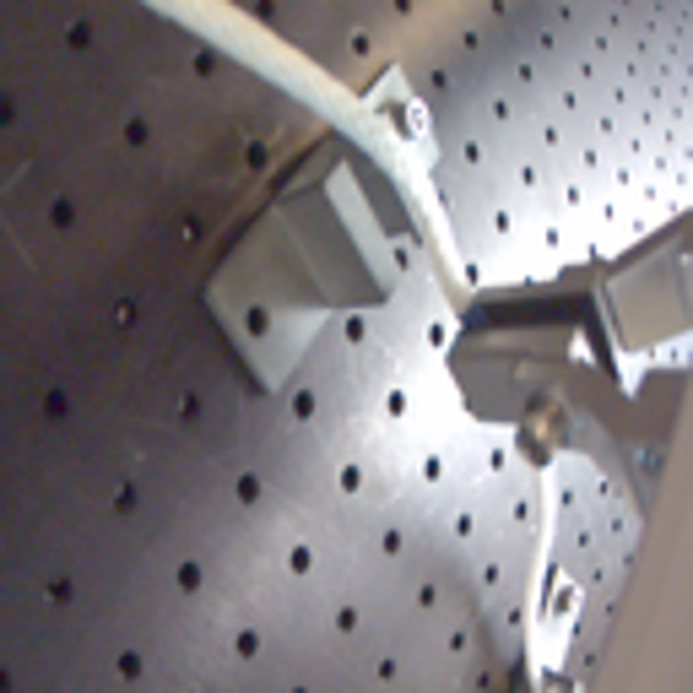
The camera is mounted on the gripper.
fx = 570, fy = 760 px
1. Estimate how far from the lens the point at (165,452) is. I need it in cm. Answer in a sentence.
In this image, the depth of the point at (165,452) is roughly 13.5 centimetres.
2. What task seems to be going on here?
It may be routing or securing a cable through fixtures on a board, though no action is clearly visible.
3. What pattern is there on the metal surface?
a regular grid of round holes
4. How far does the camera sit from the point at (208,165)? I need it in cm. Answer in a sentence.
In this image, the depth of the point at (208,165) is roughly 14.1 centimetres.
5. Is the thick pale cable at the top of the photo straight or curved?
It is curved, bending downward as it runs from the upper left toward the middle right.
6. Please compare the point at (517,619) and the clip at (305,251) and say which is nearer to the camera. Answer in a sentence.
Comparing the point at (517,619) with the clip at (305,251), the nearer to the camera is the clip at (305,251).
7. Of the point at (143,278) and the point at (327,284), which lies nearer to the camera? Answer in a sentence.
Of the point at (143,278) and the point at (327,284), the lower depth value goes to the point at (143,278).
